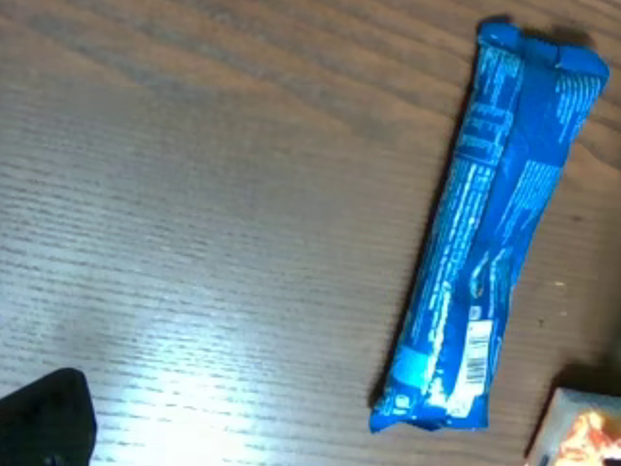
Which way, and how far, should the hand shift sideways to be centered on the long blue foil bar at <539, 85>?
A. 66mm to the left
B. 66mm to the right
B.
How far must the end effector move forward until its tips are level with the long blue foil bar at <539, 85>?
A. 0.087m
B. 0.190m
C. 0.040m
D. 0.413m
B.
